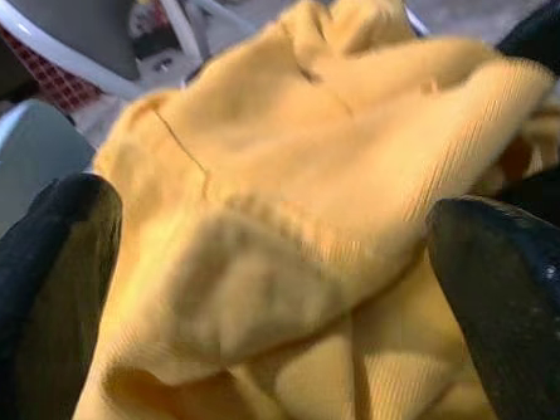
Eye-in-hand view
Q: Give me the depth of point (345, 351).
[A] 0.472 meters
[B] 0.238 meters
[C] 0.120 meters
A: C
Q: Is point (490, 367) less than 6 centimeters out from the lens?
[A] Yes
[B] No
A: B
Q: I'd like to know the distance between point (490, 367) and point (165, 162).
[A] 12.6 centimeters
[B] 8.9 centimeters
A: A
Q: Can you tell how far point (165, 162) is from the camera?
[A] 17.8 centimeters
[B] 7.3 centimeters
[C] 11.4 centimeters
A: A
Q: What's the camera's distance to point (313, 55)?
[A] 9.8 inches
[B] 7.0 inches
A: A
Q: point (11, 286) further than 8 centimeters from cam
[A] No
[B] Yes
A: A
